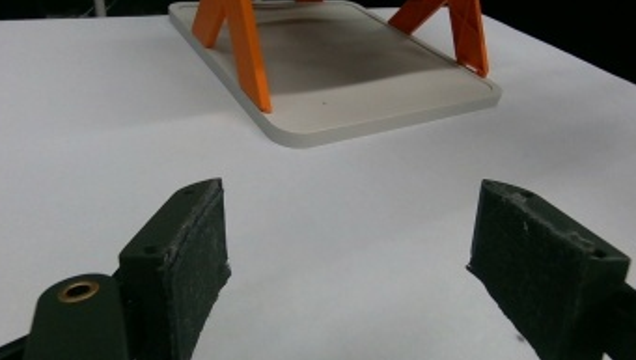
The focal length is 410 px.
> I want to know how far the point at (390, 55) is from the point at (222, 293).
1) 15.1cm 2) 31.0cm 3) 21.7cm
2) 31.0cm
> depth check: the point at (474, 168) beyond the point at (222, 293)?
1) No 2) Yes
2) Yes
> distance camera the point at (493, 153)
1) 30.3cm 2) 61.4cm
1) 30.3cm
